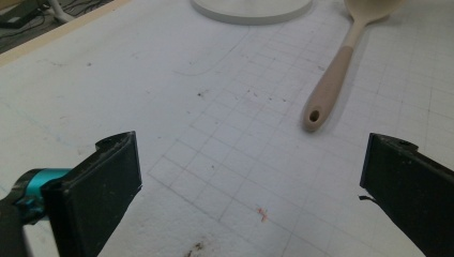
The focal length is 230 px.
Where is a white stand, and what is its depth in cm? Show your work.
Position in the image: (237, 12)
Edge pixels: (199, 12), (304, 12)
Span in the image = 304 − 199 = 105 px
True span ≈ 16.2 cm
Depth = focal length × true span ÷ span in the image = 230 × 16.2 ÷ 105 = 35.5 cm
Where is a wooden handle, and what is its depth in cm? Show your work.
Position in the image: (322, 99)
Edge pixels: (318, 82), (339, 94)
Span in the image = √((339 − 318)² + (94 − 82)²) = 24 px
True span ≈ 2.3 cm
Depth = focal length × true span ÷ span in the image = 230 × 2.3 ÷ 24 = 22.0 cm
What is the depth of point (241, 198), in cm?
17.7
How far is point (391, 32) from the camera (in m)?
0.321
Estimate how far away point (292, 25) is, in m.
0.339
